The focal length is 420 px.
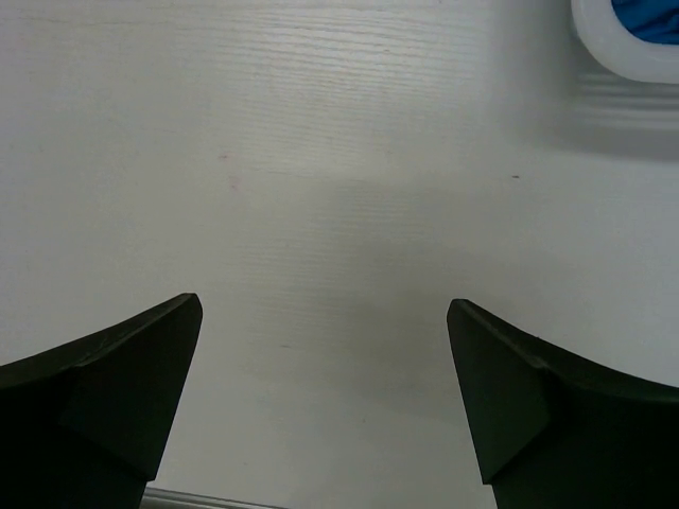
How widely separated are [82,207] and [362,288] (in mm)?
224

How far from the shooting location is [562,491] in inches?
3.11

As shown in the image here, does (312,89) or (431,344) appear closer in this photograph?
(312,89)

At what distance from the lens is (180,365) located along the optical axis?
13.6 cm

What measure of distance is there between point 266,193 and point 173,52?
11.4 cm

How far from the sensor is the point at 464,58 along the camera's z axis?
0.26 m

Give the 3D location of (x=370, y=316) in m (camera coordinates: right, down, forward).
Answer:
(0.023, 0.042, 0.313)

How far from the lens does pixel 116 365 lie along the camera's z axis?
0.10 metres

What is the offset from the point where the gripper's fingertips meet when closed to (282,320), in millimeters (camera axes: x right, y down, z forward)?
(-38, 30, 172)

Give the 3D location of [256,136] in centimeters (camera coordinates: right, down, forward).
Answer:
(-5.9, -8.7, 29.0)

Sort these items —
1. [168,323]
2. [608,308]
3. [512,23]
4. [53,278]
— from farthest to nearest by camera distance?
[53,278] > [608,308] > [512,23] > [168,323]

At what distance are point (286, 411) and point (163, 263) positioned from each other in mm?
155

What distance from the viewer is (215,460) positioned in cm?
36.2

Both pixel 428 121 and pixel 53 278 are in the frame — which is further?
pixel 53 278

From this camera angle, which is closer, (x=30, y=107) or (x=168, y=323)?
(x=168, y=323)

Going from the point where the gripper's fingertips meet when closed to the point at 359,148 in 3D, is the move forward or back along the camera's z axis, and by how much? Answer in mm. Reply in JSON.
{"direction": "forward", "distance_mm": 135}

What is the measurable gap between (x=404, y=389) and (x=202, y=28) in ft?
0.98

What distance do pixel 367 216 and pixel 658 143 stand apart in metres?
0.19

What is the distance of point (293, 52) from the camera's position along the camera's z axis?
27.4cm

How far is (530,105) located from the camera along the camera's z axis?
266mm

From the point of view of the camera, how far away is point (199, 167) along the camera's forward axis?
300 millimetres

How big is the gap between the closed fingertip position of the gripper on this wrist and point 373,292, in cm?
16.2

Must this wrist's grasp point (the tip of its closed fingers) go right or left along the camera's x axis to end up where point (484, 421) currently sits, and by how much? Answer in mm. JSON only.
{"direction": "right", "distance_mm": 47}

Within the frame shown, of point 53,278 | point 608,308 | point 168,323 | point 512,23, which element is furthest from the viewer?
point 53,278

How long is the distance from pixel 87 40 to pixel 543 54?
1.007ft

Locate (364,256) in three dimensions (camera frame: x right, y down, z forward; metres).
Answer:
(0.018, -0.003, 0.303)

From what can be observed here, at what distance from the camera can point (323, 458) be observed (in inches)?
13.73
